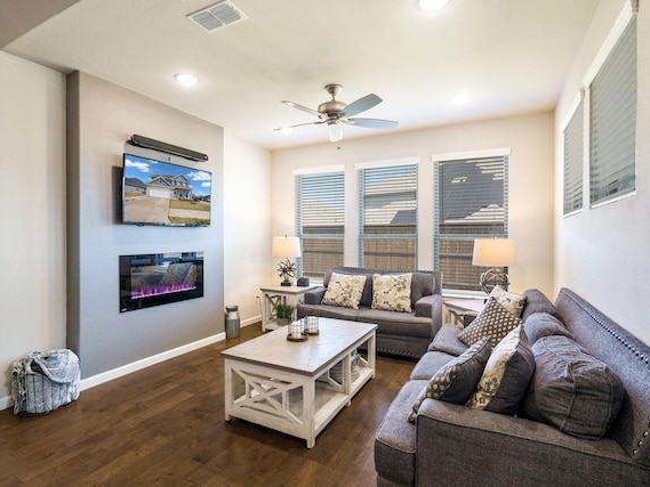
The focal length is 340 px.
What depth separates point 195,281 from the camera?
413 centimetres

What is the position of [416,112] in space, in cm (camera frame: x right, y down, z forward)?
(106, -154, 405)

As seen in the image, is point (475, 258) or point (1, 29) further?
point (475, 258)

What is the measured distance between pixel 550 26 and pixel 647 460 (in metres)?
2.63

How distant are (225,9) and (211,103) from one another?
1648mm

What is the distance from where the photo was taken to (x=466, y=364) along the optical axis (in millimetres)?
1577

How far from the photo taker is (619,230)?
1.82 meters

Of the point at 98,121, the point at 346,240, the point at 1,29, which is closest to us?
the point at 1,29

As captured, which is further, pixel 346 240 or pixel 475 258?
pixel 346 240

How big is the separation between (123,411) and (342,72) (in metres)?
3.31

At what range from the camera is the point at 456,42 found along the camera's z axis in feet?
8.51

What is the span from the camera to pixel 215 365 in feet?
11.8

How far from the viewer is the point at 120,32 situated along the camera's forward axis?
2411 millimetres

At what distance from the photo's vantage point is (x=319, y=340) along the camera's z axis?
281 cm

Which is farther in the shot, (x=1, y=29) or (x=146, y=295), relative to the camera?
(x=146, y=295)

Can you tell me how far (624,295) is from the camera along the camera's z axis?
1.75m

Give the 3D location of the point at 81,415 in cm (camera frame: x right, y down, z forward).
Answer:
(-184, 131, 256)

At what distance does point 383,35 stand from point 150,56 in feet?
6.03

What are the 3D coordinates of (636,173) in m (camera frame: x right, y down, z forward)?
(1.41, -0.31, 1.59)

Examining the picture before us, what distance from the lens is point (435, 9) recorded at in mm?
2200

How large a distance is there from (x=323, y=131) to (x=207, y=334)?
122 inches

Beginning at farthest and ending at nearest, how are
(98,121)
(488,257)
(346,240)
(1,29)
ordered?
(346,240), (488,257), (98,121), (1,29)

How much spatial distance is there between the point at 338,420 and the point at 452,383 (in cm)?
128
